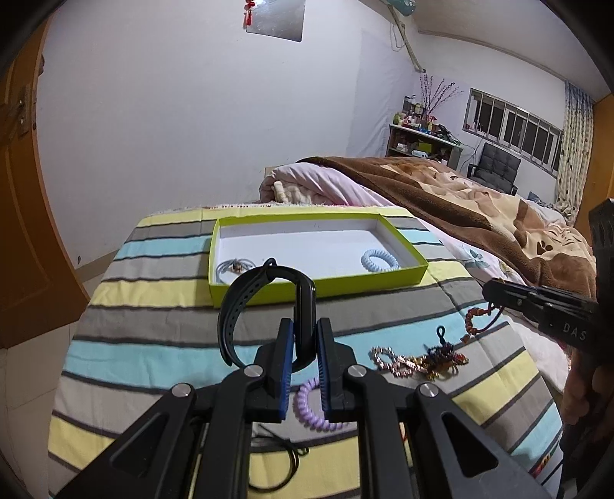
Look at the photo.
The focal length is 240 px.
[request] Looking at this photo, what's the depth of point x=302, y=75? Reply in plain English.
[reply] Roughly 1142 mm from the viewpoint.
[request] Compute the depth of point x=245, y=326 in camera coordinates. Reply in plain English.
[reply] That's 229 mm.
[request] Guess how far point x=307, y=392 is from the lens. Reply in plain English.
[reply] Looks like 177 mm.
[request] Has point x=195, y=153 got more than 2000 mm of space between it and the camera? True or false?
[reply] False
